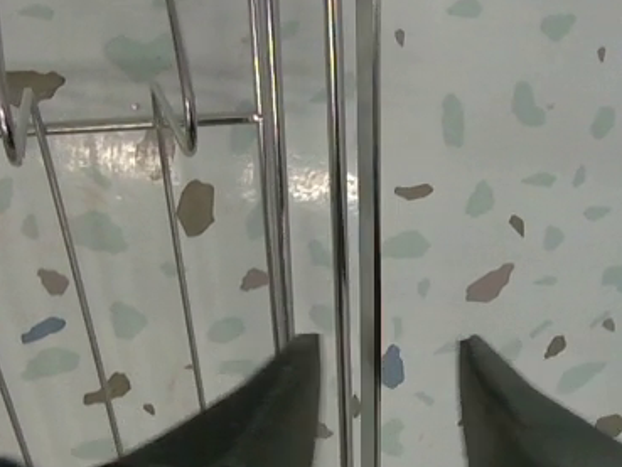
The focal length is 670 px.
<question>How far does the spot at pixel (93, 137) lie from the point of view of this shot?</question>
<answer>approx. 21.5 centimetres</answer>
<question>How far does the spot at pixel (331, 277) lie from the point of view of this shot?</question>
<answer>approx. 24.8 centimetres</answer>
<question>How far does the spot at pixel (383, 390) lie from the point of view of this shot?</question>
<answer>approx. 27.5 centimetres</answer>
